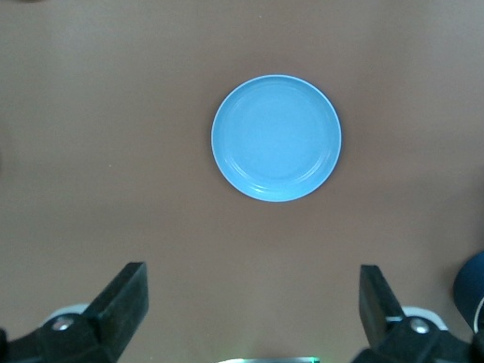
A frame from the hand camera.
How wide is the blue plate at pixel [277, 126], so I know how far to open the claw?
=> 20.0 cm
distance from camera to the blue plate at pixel [277, 126]?
=> 57.3 cm
